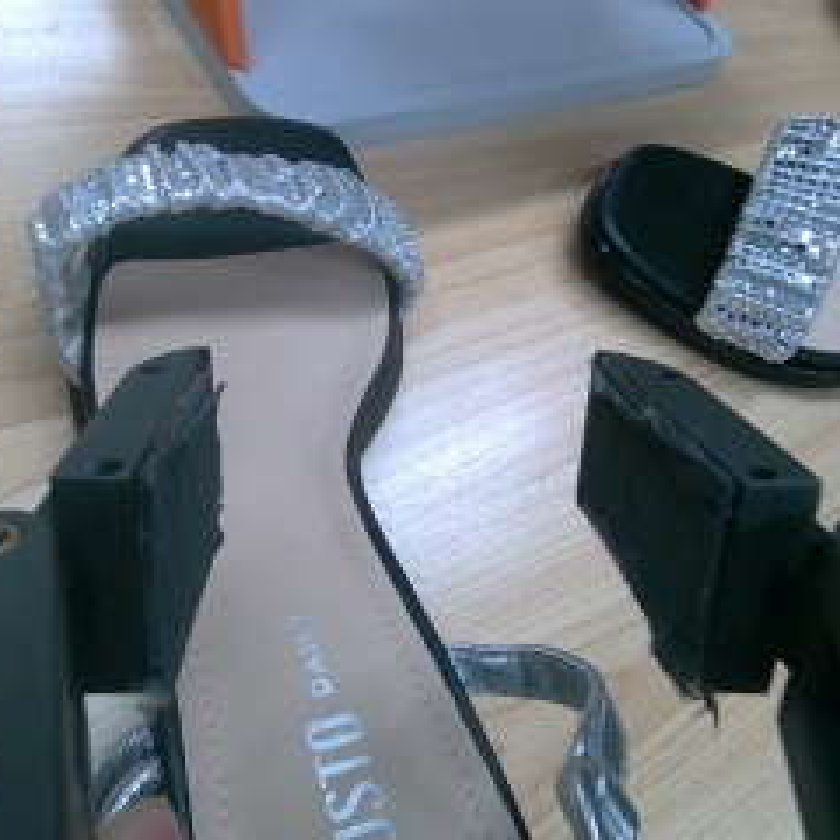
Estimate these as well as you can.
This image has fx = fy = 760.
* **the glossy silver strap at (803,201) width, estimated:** 2.9 centimeters
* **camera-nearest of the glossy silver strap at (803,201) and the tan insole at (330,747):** the tan insole
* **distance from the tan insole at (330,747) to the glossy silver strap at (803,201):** 21.9 centimeters
